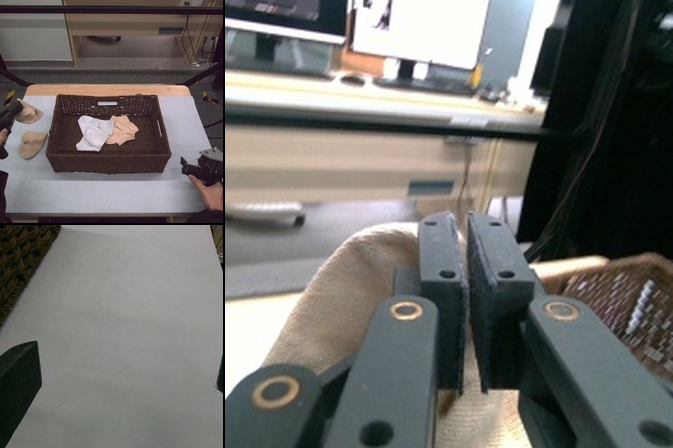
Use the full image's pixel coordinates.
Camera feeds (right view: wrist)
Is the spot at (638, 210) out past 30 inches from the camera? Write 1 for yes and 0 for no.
1
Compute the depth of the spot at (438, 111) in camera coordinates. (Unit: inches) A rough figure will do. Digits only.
60
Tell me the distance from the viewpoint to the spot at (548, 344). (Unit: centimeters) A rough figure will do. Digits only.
6
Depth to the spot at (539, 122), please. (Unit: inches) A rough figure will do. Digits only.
71
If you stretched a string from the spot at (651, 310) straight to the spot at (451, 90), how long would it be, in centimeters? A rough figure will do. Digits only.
154
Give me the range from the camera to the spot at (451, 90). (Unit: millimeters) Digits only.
1852
